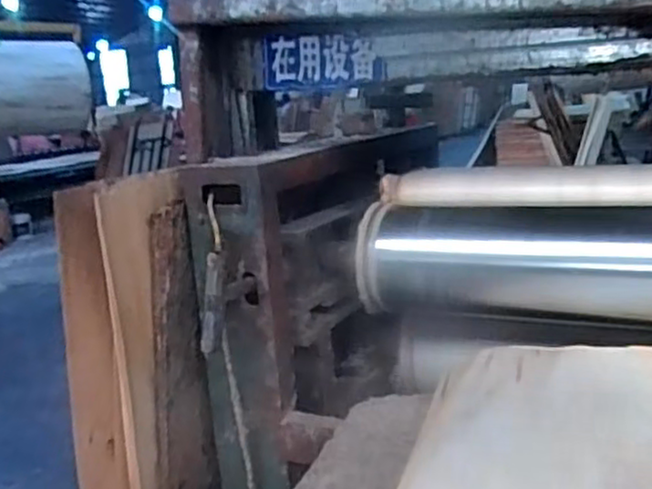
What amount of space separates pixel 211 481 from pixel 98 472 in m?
0.23

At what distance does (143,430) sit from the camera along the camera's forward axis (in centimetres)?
129.2

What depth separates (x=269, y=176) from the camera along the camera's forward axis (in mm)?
1224

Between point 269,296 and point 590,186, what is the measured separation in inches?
24.00

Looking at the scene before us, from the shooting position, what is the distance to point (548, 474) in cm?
81.0

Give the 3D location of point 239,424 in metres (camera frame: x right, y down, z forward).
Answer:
(-0.159, 0.332, 1.300)

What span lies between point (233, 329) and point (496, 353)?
18.41 inches

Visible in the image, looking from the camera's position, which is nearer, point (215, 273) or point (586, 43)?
point (586, 43)

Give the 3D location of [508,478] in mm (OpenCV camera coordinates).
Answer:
(213, 273, 817)

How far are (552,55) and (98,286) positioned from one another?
2.836 ft

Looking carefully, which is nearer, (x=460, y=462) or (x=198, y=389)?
(x=460, y=462)

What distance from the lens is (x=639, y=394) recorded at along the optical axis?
3.230 ft

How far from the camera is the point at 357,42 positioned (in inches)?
47.73

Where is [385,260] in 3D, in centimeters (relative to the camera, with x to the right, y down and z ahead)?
(10.9, 2.9, 128.9)

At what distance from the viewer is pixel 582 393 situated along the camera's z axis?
3.313 ft

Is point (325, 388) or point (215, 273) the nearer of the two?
point (215, 273)

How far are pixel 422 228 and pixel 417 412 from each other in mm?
338

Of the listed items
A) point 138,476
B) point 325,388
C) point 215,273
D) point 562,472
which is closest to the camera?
point 562,472

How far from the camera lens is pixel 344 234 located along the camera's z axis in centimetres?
150.1

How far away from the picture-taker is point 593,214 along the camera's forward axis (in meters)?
1.28

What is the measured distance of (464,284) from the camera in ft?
4.06

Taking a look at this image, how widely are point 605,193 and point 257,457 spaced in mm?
795

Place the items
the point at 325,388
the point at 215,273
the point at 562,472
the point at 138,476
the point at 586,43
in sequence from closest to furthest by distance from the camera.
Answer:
1. the point at 562,472
2. the point at 586,43
3. the point at 215,273
4. the point at 138,476
5. the point at 325,388
